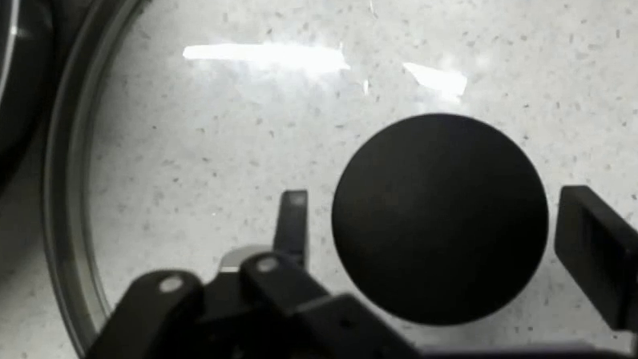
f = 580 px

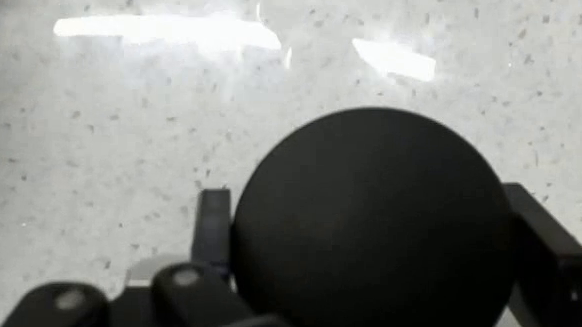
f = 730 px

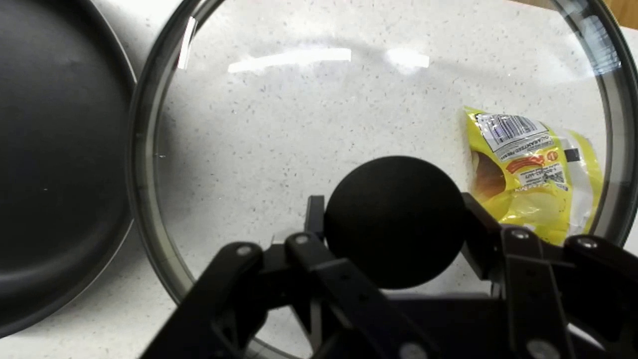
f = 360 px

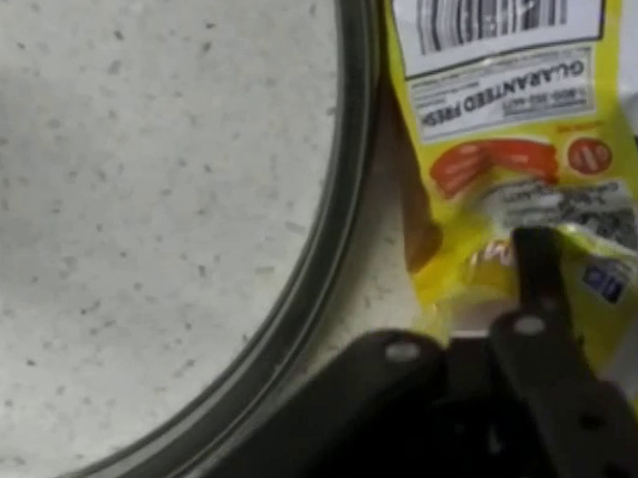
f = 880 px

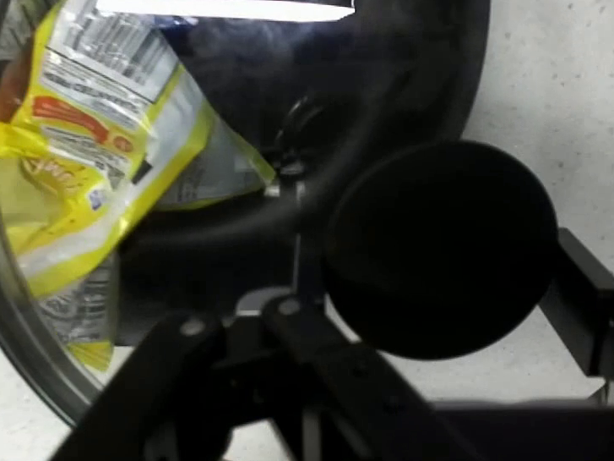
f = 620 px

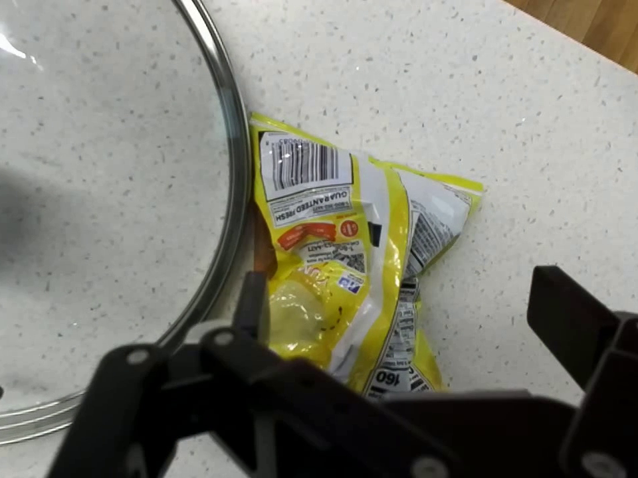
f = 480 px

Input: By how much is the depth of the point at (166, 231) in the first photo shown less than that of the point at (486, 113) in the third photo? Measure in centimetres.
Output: 8.1
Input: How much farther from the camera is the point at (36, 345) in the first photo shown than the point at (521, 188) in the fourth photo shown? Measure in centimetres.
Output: 8.0
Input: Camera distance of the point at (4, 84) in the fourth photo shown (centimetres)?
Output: 20.8
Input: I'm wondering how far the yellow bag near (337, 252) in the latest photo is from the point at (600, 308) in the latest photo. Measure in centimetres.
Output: 11.6
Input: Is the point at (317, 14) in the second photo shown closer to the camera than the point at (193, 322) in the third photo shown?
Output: no
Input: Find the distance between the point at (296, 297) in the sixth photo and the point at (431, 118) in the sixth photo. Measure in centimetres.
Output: 12.2
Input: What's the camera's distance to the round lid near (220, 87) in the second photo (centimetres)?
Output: 24.1
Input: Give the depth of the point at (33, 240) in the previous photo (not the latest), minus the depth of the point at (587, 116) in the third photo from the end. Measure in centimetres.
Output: 8.6
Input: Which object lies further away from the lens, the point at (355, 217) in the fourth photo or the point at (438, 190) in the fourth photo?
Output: point at (355, 217) in the fourth photo
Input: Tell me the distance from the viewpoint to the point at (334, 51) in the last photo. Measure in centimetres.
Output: 24.1
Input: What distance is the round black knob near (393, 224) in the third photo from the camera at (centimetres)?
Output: 14.7
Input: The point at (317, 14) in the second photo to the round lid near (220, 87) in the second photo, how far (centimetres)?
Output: 4.0
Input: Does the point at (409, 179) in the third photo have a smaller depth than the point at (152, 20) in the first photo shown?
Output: yes
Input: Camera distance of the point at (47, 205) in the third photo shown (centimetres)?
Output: 28.6
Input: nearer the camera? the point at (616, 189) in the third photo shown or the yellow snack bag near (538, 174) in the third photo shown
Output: point at (616, 189) in the third photo shown
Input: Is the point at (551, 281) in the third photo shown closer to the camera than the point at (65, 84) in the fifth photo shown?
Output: yes
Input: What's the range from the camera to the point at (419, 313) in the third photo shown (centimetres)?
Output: 8.8
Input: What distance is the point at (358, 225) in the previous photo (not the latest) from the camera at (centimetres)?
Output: 15.0
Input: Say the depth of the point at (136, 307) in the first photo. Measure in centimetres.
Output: 10.7
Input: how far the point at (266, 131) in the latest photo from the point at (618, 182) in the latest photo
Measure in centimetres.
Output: 21.3
